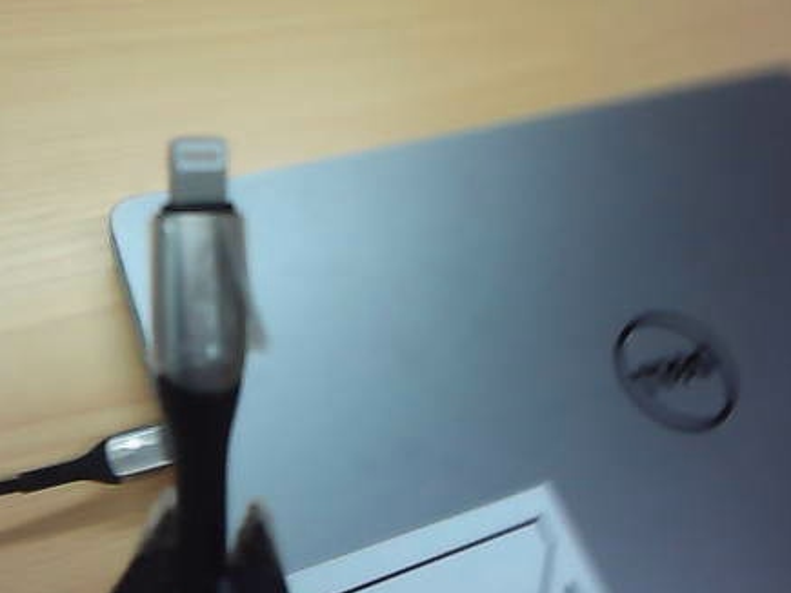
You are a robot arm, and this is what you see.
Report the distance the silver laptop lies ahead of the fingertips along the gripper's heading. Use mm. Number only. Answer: 167
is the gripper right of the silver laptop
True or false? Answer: False
